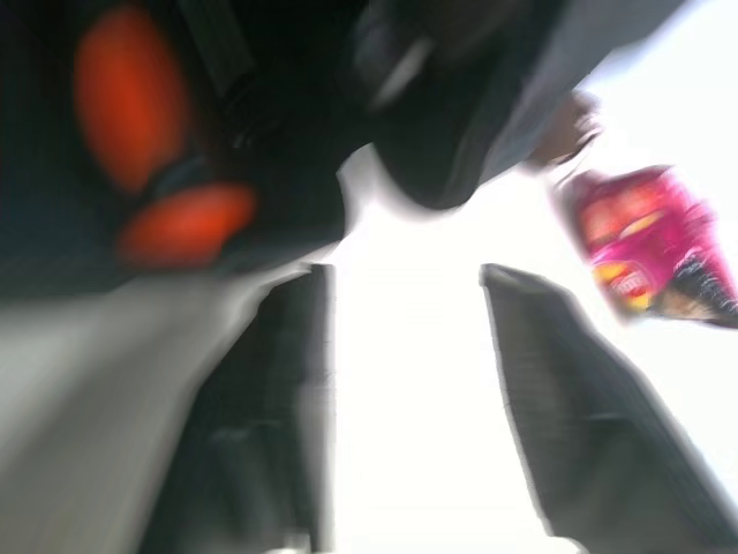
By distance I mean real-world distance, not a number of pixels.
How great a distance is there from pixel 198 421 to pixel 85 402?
0.038 m

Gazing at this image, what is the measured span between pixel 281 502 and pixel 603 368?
49 millimetres

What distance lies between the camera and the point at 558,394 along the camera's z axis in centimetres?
6.6

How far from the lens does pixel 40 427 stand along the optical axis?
0.077 metres

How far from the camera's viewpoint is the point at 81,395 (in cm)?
8.3

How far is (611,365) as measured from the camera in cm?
6.4

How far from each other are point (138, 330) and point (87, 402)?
1.7 cm

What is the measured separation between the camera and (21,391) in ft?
0.255

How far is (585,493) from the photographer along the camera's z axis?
6.2 cm

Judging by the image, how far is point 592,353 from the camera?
0.215 ft

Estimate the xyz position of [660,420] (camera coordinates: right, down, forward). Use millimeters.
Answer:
(38, 18, 57)

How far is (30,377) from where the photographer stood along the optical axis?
0.261 feet

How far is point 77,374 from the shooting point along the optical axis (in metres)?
0.085

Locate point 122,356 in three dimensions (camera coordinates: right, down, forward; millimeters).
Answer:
(-50, 16, 91)

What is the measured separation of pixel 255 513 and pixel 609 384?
51mm

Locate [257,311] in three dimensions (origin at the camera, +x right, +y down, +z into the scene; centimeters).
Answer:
(-1.9, 0.6, 7.8)
